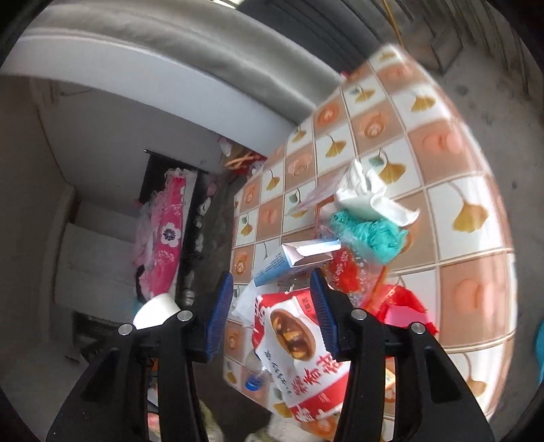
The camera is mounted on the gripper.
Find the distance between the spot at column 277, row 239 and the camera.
about 0.435 meters

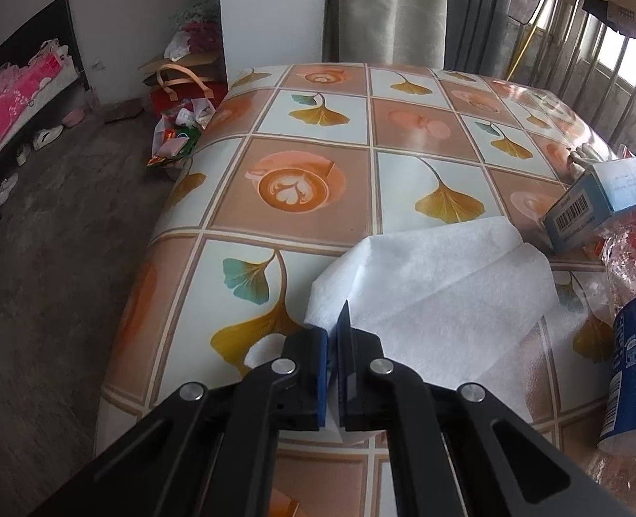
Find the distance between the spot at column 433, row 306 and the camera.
about 0.138 meters

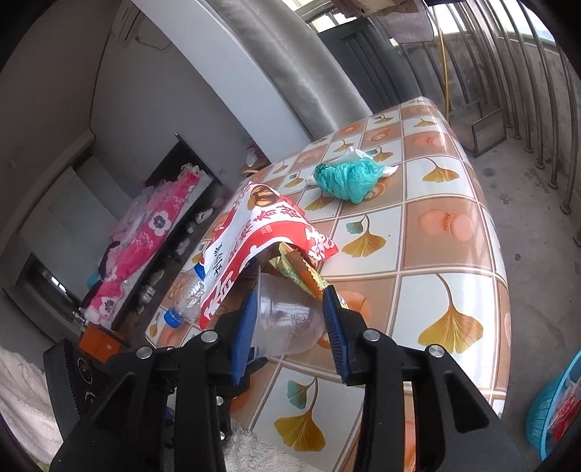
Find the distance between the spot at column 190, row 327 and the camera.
about 0.332 meters

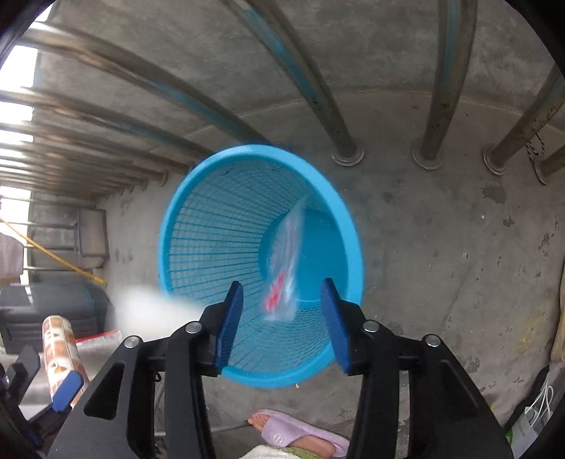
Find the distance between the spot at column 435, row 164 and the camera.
about 0.292 meters

